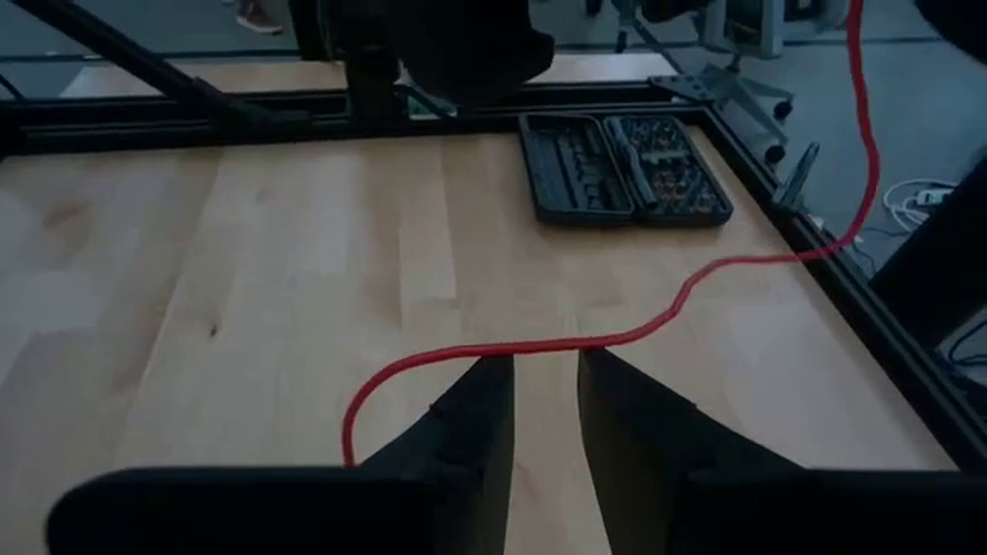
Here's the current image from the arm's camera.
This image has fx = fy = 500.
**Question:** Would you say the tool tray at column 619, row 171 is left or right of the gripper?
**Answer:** Right.

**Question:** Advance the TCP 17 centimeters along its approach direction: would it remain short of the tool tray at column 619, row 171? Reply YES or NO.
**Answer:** YES.

